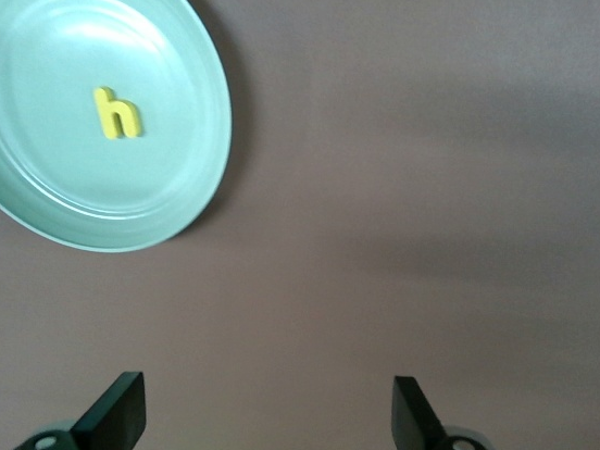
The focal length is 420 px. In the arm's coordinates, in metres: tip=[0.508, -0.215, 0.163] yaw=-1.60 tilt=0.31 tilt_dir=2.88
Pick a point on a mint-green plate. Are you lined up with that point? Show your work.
Mint-green plate: pixel (37, 39)
Spot straight below the gripper: (297, 234)
Gap right in the image ~ -0.166 m
Gap up in the image ~ 0.140 m
Image right, in the arm's axes = (cos(yaw), sin(yaw)) = (cos(-1.60), sin(-1.60)) = (-0.029, -1.000)
Image up, in the arm's axes = (-sin(yaw), cos(yaw)) = (1.000, -0.029)
Move = gap right * image right + gap up * image up = -0.166 * (-0.029, -1.000) + 0.140 * (1.000, -0.029) = (0.145, 0.162) m
New position = tip + move = (0.508, -0.215) + (0.145, 0.162) = (0.653, -0.053) m
Length of the move = sqrt(0.145**2 + 0.162**2) = 0.217 m
Lined up (within 0.02 m)? 0.217 >= 0.02, so no
